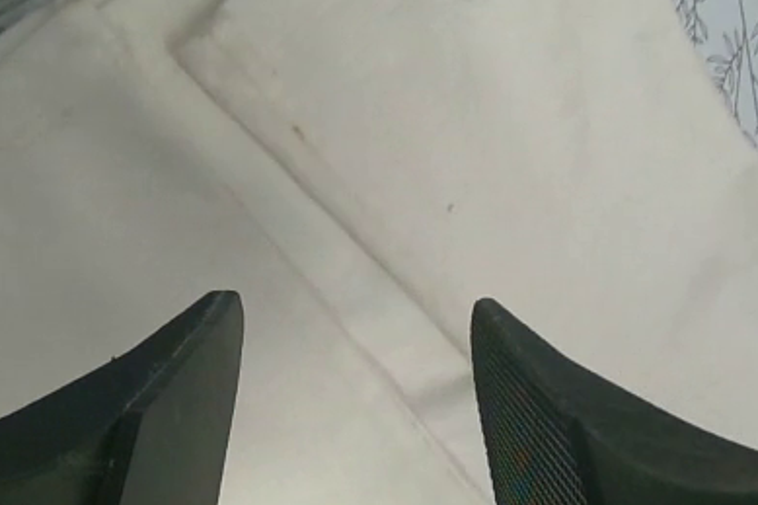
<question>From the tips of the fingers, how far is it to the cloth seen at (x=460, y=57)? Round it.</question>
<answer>around 10 centimetres</answer>
